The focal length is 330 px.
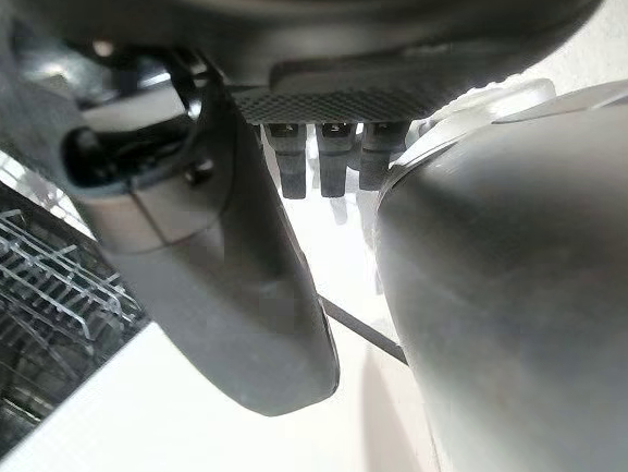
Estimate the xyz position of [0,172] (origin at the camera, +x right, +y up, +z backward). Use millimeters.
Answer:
(-504, 101, -528)

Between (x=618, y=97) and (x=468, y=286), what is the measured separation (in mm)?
70

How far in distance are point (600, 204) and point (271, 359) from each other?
0.264ft

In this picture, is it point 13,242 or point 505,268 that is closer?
point 505,268

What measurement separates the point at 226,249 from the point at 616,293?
0.073m

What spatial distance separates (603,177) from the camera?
0.260 ft

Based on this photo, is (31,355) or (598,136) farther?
(31,355)

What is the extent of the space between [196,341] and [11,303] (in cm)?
70.8

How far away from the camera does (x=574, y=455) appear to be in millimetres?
57

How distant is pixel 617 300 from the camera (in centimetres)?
6.2

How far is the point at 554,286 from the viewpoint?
0.073 m

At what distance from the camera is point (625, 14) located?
0.599 meters

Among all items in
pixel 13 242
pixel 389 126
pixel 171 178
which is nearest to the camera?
pixel 171 178

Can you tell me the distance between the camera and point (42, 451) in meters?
0.267

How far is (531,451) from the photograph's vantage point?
0.063 meters

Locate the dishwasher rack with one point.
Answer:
(29, 300)

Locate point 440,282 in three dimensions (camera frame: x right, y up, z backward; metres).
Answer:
(0.038, -0.014, -0.098)

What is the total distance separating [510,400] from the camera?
0.228ft
